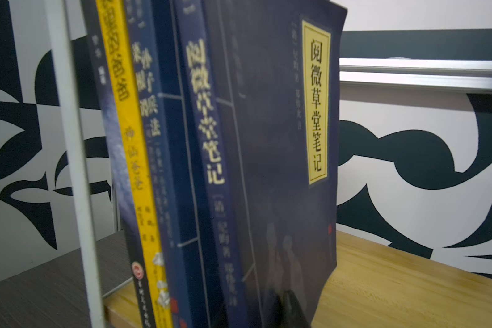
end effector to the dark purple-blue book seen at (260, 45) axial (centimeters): 3.2
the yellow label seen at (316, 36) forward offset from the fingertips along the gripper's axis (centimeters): 8.2
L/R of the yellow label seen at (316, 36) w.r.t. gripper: right
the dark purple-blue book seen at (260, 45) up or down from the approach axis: up
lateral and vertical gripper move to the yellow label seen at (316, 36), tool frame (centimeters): right 2.8, up 10.5
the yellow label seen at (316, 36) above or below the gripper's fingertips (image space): above
